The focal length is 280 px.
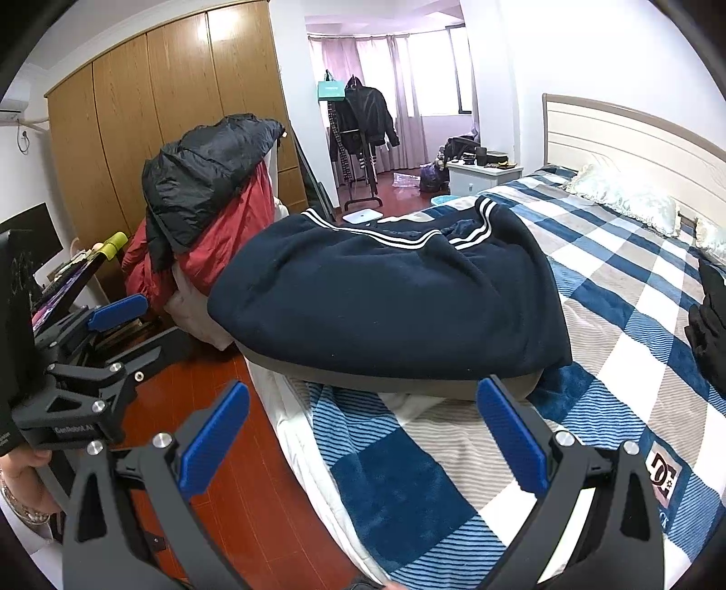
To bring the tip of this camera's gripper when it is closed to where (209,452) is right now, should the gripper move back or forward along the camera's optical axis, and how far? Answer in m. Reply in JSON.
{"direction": "back", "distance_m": 0.059}

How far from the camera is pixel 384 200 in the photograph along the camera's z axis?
283.6 centimetres

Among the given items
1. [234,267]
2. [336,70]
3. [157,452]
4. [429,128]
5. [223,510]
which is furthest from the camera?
[429,128]

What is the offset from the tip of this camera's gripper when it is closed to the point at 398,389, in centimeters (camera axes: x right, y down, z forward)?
(4.3, 7.4, 21.8)

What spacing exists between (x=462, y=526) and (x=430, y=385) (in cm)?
18.6

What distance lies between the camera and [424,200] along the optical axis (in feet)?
8.889

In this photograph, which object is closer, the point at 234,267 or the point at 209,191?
the point at 234,267

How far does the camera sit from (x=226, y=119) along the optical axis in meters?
1.075

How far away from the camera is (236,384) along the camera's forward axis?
0.327ft

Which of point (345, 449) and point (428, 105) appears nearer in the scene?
point (345, 449)

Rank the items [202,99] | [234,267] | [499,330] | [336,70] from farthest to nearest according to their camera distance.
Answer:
[336,70] → [202,99] → [234,267] → [499,330]

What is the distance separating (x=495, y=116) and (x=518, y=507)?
239.6 centimetres

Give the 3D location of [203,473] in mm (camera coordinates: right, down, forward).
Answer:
(-50, 53, 64)

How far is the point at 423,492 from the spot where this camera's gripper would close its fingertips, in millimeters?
234

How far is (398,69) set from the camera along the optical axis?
3.154m

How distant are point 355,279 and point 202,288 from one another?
0.788m

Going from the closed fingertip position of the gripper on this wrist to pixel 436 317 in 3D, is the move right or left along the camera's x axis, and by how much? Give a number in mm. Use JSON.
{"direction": "right", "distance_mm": 84}

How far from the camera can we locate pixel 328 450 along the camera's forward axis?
0.317 metres

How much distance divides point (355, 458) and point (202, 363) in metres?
1.249

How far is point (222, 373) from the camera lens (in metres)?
1.168

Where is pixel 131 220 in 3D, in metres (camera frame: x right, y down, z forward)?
(-1.460, -0.518, 1.239)

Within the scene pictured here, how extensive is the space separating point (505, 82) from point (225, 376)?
2647 mm

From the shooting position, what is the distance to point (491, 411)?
0.097 m

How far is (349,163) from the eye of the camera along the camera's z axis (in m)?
2.544

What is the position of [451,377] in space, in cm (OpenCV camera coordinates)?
(10.5, 8.9, 31.7)

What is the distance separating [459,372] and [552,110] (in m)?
2.004

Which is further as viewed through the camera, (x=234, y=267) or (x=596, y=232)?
(x=596, y=232)
